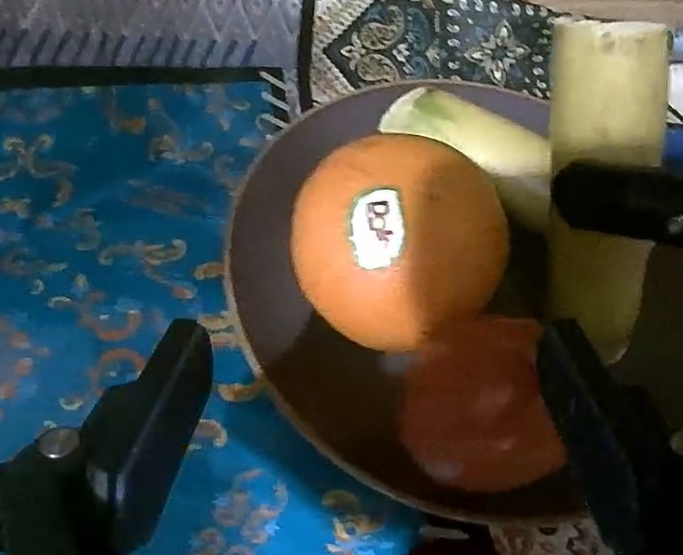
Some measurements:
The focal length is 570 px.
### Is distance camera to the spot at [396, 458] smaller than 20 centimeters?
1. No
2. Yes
2

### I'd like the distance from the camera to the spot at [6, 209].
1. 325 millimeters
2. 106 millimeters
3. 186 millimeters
3

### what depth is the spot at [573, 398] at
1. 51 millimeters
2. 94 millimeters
2

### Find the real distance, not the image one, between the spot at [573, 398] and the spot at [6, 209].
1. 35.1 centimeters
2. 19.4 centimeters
2

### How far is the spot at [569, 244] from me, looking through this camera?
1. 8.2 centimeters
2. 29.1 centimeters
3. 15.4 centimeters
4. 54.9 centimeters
3

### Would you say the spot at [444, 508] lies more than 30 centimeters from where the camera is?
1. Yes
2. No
2

